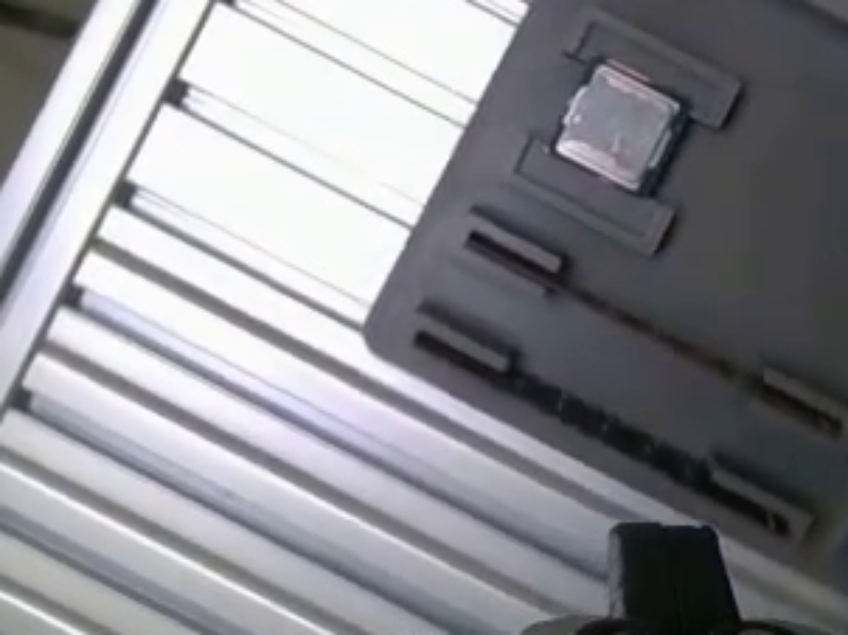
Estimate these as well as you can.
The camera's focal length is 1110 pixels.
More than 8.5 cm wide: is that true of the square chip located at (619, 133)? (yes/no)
no
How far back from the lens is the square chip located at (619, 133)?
Close to 36.1 cm.
